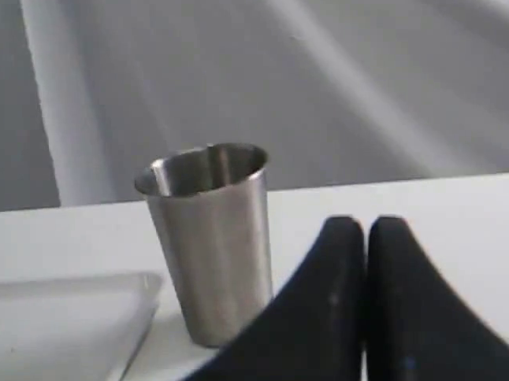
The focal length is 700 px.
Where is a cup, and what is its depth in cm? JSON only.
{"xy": [210, 238], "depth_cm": 45.7}
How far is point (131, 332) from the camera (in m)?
0.513
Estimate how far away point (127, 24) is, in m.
1.223
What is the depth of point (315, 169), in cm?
125.2
